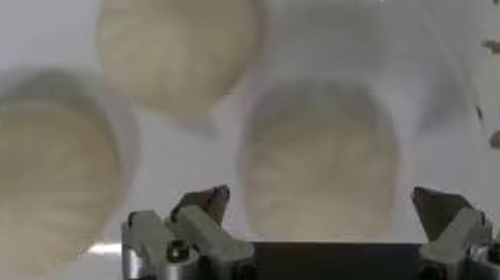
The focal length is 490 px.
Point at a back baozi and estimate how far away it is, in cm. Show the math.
Pixel: (318, 156)
Endpoints: (242, 161), (399, 161)
Span in the image = 399 - 242 = 157 px
Real span ≈ 8.7 cm
Distance from the camera = focal length × real span / span in the image = 490 × 8.7 / 157 = 27.2 cm
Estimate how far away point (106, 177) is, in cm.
24.2
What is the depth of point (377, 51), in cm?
26.8
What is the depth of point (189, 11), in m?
0.251
